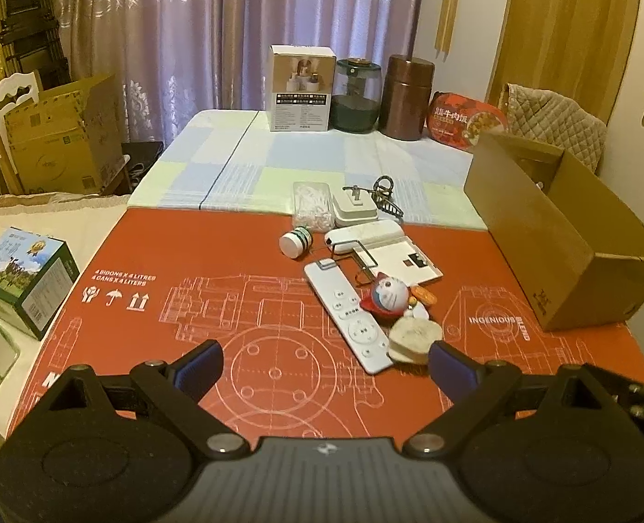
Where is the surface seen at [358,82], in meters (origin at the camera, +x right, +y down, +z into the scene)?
(0.077, -0.386, 0.675)

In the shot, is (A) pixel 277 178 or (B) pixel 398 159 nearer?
(A) pixel 277 178

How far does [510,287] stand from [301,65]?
0.565 metres

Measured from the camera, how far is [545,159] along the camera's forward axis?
1.795ft

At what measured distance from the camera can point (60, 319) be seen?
0.316 m

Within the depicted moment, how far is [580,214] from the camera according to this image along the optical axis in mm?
510

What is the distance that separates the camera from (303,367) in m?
0.319

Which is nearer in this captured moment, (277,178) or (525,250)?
(525,250)

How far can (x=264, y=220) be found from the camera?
1.601 feet

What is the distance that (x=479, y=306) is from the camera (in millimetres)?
395

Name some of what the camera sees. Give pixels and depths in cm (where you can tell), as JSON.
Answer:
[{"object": "red food pack", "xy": [466, 121], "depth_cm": 71.7}, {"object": "white carton", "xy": [300, 87], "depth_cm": 65.9}, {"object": "green glass jar", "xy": [355, 96]}, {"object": "brown canister", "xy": [406, 97], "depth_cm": 69.1}, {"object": "red mat", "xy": [252, 317], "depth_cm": 35.9}, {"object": "small white jar", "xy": [295, 242], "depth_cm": 41.5}]

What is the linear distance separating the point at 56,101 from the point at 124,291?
3.185 ft

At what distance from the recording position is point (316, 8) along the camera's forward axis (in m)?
1.227

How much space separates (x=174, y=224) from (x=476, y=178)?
0.498 metres

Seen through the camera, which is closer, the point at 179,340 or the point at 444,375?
the point at 444,375

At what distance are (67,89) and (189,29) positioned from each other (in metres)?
0.650

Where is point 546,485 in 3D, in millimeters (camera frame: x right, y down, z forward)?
(38, 39, 41)

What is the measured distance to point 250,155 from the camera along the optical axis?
2.066 ft
